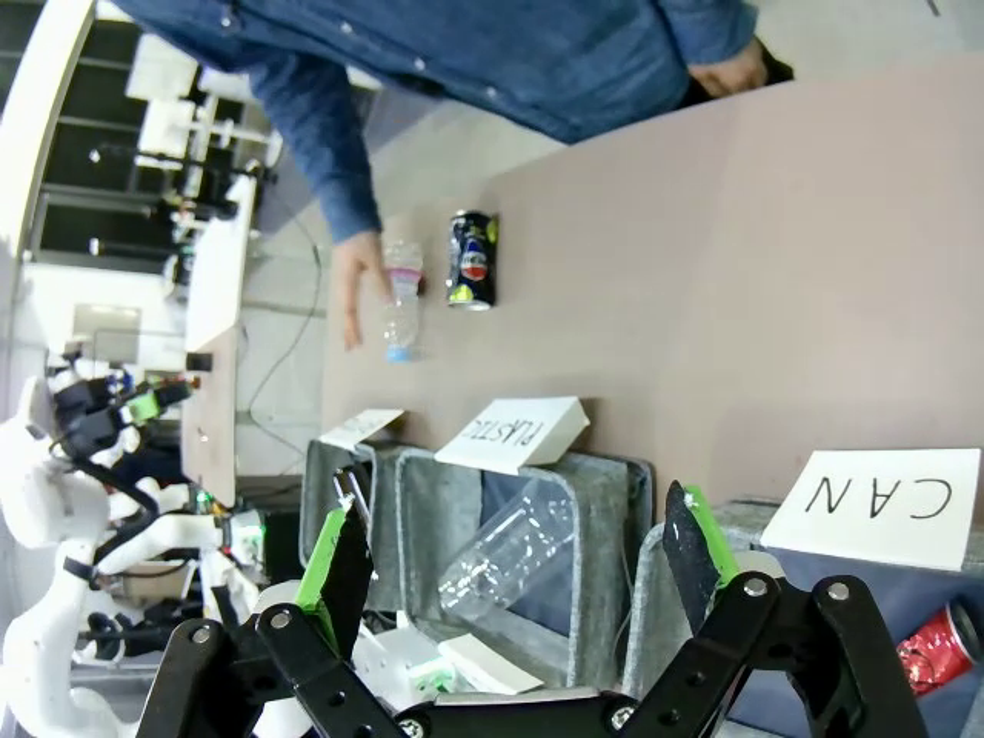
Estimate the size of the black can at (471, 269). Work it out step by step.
Actual span: about 11.6 cm
Endpoints: (470, 309), (473, 211)
Span in pixels = sqrt((473 - 470)^2 + (309 - 211)^2) = 98 px
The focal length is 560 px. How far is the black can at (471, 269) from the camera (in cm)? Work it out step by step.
Depth = focal length * actual span / span in pixels = 560 * 11.6 / 98 = 66.3 cm
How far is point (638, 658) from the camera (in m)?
0.360
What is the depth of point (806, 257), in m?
0.371
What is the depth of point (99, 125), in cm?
433.1
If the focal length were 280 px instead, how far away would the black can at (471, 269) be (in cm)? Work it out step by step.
Depth = focal length * actual span / span in pixels = 280 * 11.6 / 98 = 33.1 cm
